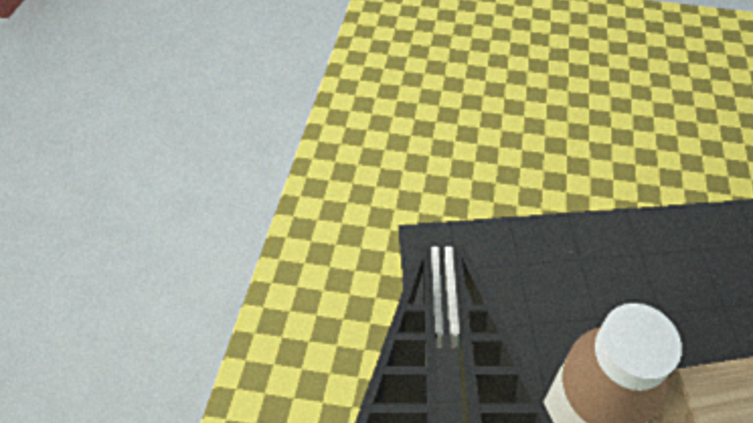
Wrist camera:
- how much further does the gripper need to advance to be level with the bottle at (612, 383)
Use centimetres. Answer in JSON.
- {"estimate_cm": 3.2}
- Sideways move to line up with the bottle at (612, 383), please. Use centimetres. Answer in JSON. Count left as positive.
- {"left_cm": -6.9}
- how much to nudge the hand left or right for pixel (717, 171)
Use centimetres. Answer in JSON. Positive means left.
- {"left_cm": -20.8}
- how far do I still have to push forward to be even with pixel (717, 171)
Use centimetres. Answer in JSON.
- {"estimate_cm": 24.7}
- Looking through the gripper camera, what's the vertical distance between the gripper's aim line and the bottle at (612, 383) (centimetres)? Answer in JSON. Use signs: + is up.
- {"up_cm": -9.1}
